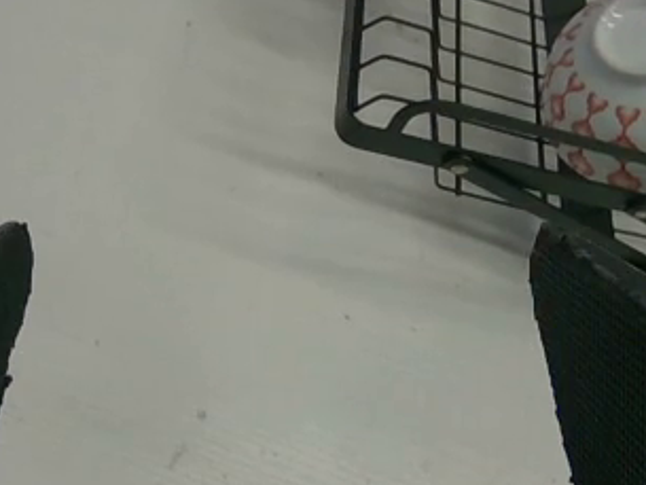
- the spot at pixel <45, 272> camera range: 16 inches
- depth of the spot at pixel <346, 382>: 17 inches
- depth of the spot at pixel <261, 479>: 16 inches
- the spot at pixel <500, 286> vs the spot at pixel <350, 62> farther: the spot at pixel <500, 286>
- the spot at pixel <331, 384> camera range: 17 inches
- camera range to the spot at pixel <384, 49>: 20 inches
- the spot at pixel <500, 286> to the spot at pixel <261, 479> straight line: 7 inches
